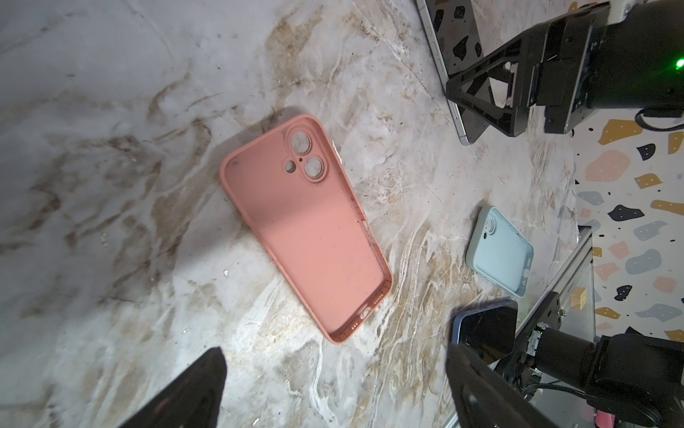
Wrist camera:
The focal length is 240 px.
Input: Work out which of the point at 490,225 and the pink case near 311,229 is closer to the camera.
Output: The pink case near 311,229 is closer to the camera.
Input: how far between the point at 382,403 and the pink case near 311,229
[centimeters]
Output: Estimated: 17.1 cm.
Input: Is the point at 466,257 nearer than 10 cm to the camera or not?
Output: no
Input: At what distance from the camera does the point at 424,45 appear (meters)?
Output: The point at 424,45 sits about 0.226 m away.
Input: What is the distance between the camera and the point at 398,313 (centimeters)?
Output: I'd estimate 22.9 cm.
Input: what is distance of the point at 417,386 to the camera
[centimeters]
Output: Estimated at 25.0 cm.
